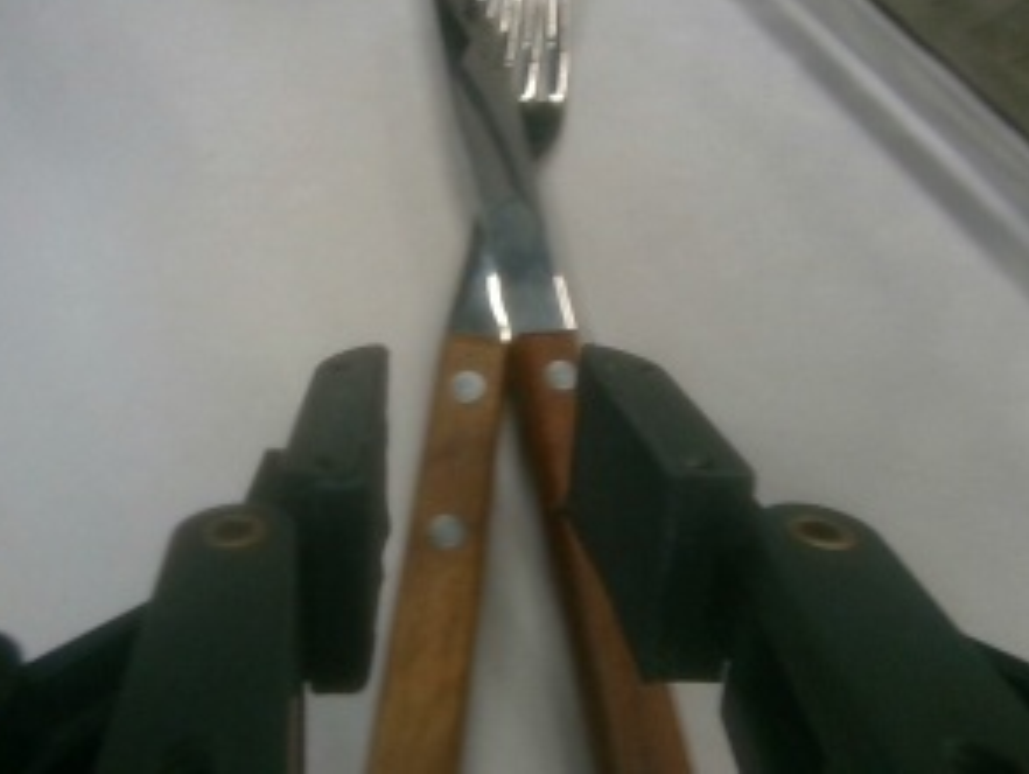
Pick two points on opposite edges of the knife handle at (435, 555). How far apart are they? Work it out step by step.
True size ~ 1.3 cm
Opposite edges: (407, 551), (480, 563)
Size in the image = sqrt((480 - 407)**2 + (563 - 551)**2) = 74 px
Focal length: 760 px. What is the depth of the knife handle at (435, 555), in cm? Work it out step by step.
Depth = focal length * true size / size in the image = 760 * 1.3 / 74 = 13.4 cm
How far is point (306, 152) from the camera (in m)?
0.181
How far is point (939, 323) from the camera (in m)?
0.150
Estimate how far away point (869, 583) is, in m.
0.063
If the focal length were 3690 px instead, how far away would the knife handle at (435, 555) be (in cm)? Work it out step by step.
Depth = focal length * true size / size in the image = 3690 * 1.3 / 74 = 64.8 cm
